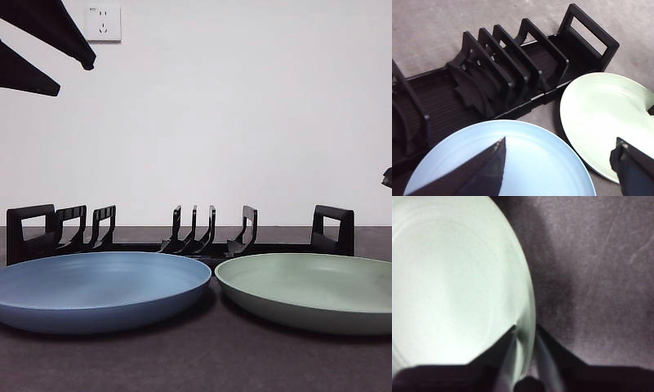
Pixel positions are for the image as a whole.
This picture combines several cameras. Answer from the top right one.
> Looking down the gripper's axis, how far ahead of the tips is the black plate rack near 504,70?
0.220 meters
> Distance from the end of the fingers to the green plate near 614,111, please.
0.324 meters
> Does the end effector need a leftward or rightward shift to align with the black plate rack near 504,70?
Left
